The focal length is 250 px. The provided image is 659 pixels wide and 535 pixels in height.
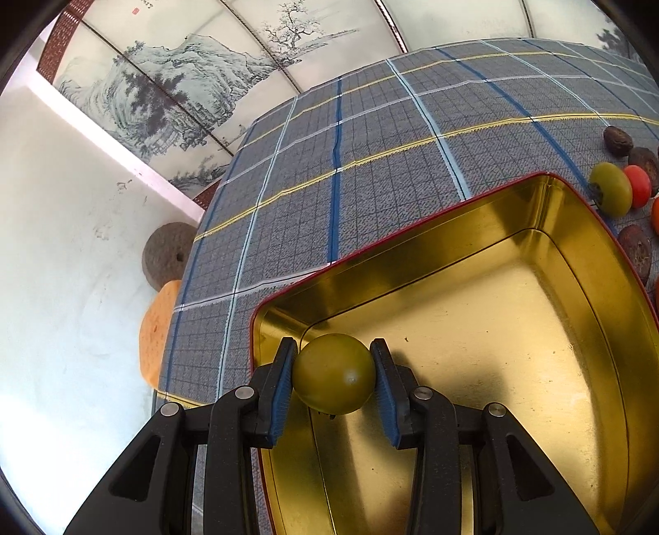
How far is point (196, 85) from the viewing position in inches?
29.85

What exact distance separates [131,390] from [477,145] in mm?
1619

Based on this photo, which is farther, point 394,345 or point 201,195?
point 201,195

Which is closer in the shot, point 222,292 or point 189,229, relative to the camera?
point 222,292

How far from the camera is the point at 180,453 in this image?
5.2 centimetres

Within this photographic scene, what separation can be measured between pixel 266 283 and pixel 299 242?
45mm

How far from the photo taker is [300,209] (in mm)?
234

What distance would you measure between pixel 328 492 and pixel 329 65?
3.506 feet

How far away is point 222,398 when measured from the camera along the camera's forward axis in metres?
0.072

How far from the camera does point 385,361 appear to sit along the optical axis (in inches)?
3.79

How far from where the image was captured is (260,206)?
27.4 centimetres

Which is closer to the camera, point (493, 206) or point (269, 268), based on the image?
point (493, 206)

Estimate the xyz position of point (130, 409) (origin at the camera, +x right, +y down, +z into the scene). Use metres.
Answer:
(-1.092, 0.717, 0.919)

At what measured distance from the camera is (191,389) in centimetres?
20.4

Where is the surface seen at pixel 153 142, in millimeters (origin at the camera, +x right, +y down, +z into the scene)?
(-977, -752, 987)

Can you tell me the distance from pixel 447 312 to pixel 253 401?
0.107 metres

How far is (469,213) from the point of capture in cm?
9.9
